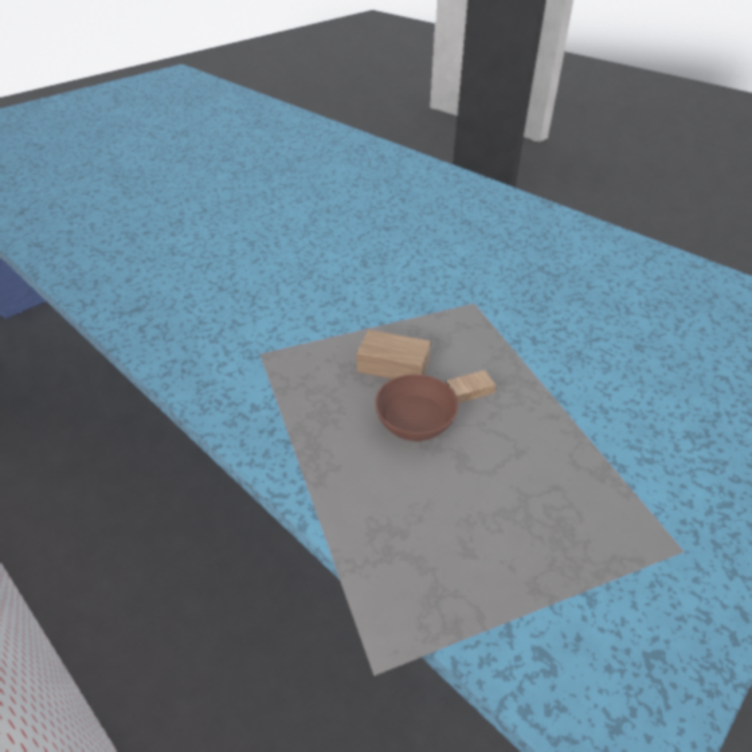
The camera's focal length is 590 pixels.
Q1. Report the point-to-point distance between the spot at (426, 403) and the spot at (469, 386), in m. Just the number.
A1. 0.06

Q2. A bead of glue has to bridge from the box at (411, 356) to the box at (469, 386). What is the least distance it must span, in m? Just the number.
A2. 0.03

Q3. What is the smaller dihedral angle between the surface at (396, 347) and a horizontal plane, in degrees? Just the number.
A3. 0

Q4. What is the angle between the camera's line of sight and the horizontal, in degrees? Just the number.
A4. 43

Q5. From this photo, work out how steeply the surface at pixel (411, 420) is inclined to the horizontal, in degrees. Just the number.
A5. 0

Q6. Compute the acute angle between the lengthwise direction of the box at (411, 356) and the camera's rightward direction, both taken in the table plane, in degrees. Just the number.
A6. 16

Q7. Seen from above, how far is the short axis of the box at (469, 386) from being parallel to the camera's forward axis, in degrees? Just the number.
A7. 21

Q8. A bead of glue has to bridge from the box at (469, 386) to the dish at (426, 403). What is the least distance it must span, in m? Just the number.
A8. 0.01

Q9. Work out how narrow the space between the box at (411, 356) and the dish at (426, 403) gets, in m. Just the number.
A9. 0.01

